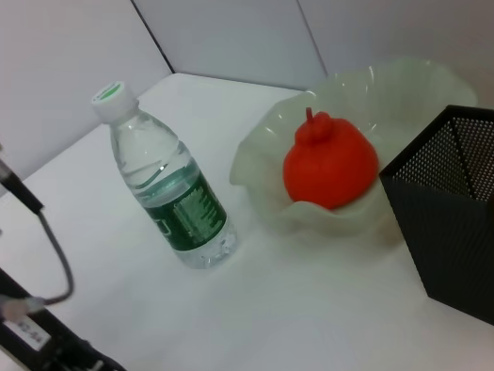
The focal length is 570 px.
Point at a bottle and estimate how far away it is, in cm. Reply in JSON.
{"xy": [159, 169], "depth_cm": 45.6}
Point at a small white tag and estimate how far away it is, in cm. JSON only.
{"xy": [27, 330], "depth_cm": 32.4}
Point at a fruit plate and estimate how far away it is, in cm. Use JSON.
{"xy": [390, 99], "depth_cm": 54.2}
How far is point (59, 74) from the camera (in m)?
0.873
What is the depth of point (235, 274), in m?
0.489
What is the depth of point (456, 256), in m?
0.329
